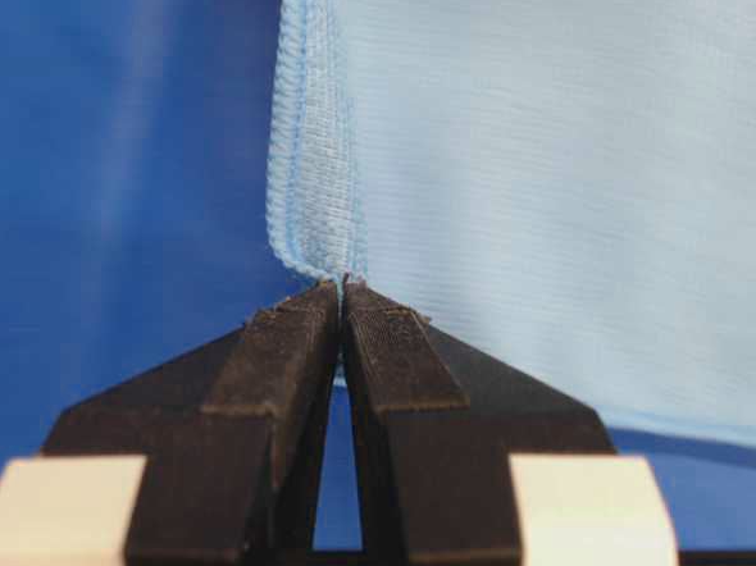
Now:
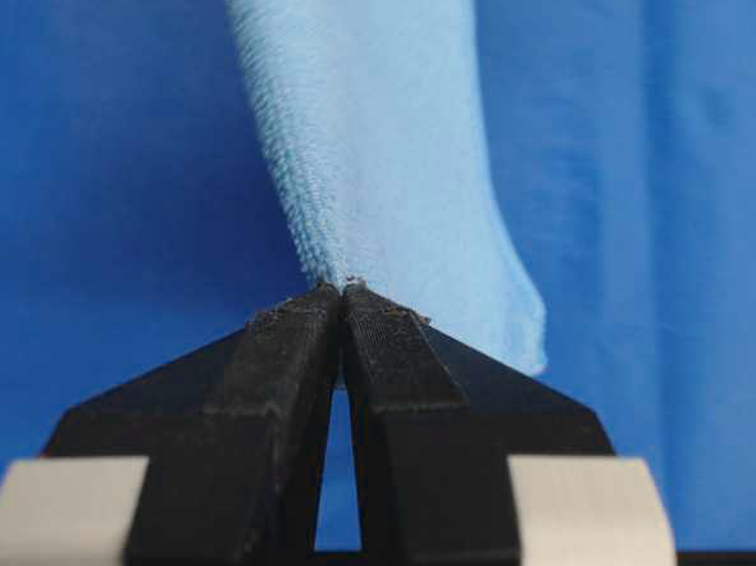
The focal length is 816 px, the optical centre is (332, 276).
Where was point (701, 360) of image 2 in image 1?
out of view
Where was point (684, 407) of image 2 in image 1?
out of view
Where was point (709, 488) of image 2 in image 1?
out of view
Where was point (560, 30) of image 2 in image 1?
out of view
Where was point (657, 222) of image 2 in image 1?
out of view
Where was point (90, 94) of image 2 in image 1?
out of view
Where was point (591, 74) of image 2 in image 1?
out of view
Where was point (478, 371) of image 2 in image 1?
on the gripper
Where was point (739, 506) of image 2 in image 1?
out of view
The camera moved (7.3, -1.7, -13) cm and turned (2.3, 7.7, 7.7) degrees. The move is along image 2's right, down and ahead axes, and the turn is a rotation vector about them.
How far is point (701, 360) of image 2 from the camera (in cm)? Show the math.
In image 1: out of view, so can't triangulate
Depth ≈ 29.7 cm
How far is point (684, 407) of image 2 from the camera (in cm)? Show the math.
In image 1: out of view, so can't triangulate
Depth ≈ 29.5 cm
